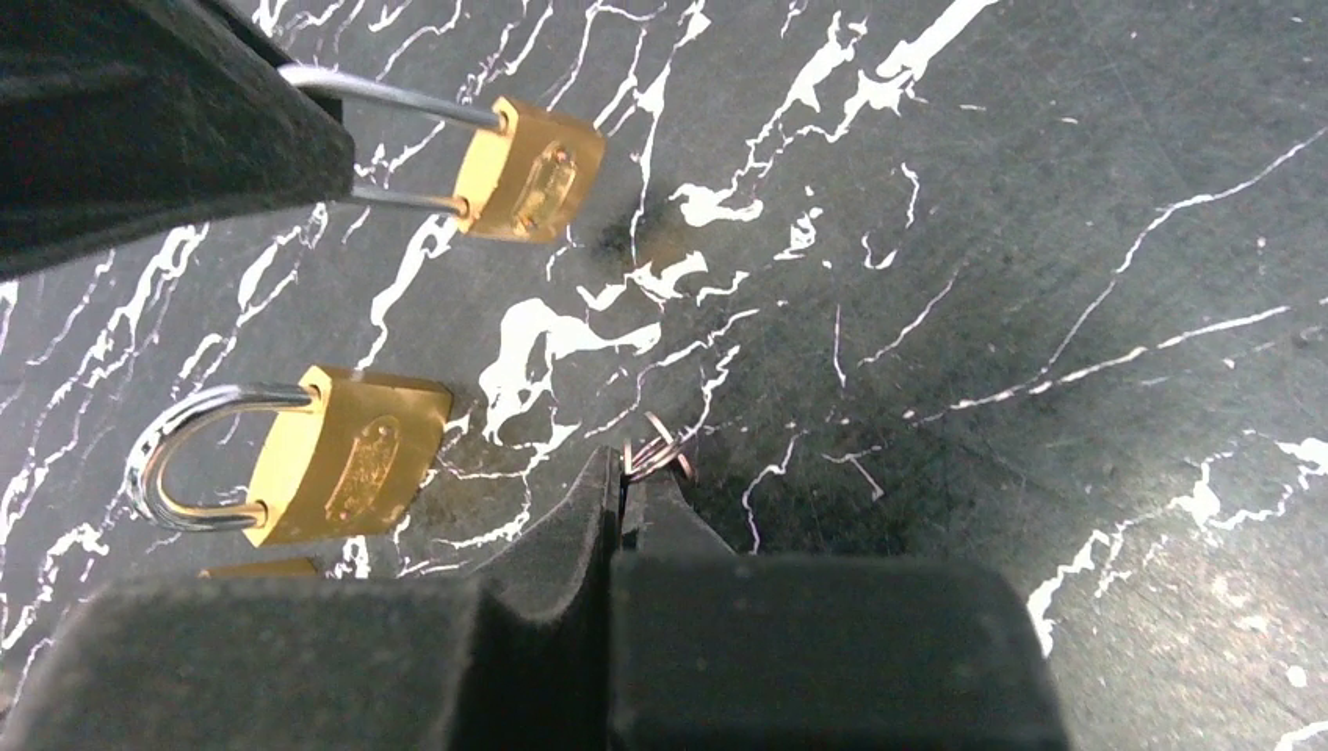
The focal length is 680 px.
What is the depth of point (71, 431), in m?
0.295
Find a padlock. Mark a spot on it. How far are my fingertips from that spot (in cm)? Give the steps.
Where the fingertips would meet: at (629, 463), depth ≈ 14.9 cm
Padlock: at (353, 441), depth ≈ 16.8 cm
Forward = object depth − fingertip depth = 16.8 − 14.9 = 1.9 cm
Right of the fingertips ≈ -7.0 cm
Down from the fingertips ≈ -0.3 cm
Distance = √(forward² + right² + down²) = √(1.9² + (-7.0)² + (-0.3)²) = 7.3 cm
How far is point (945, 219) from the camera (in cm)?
13.7
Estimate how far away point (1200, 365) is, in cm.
11.5
